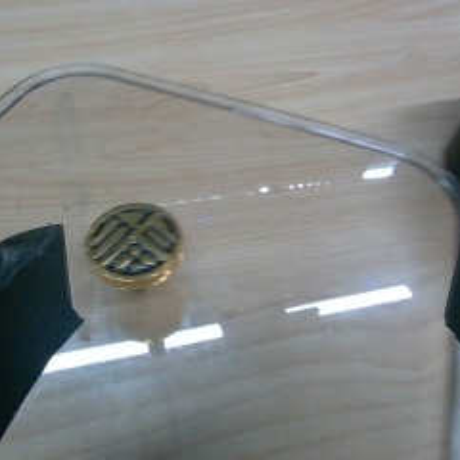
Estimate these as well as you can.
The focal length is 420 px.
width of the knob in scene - 3.2 centimeters
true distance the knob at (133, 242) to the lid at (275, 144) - 11.2 centimeters
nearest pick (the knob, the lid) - the knob
